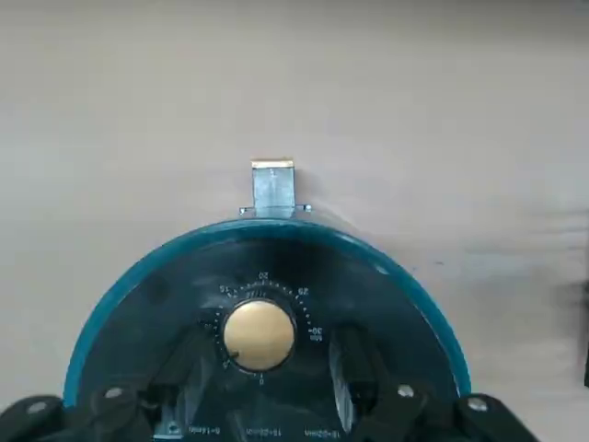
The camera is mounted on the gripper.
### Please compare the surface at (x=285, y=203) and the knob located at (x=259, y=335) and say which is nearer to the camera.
knob located at (x=259, y=335)

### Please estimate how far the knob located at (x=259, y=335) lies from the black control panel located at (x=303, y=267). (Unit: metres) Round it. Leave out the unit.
0.04

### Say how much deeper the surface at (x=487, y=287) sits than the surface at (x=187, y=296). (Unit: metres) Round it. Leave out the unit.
0.25

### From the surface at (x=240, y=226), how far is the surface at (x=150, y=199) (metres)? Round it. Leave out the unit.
0.30

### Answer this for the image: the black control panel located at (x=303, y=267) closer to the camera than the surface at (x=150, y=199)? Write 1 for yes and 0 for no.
1

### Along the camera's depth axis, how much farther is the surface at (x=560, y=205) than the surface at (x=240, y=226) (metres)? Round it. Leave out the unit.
0.24

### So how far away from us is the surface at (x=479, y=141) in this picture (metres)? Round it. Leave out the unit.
0.42

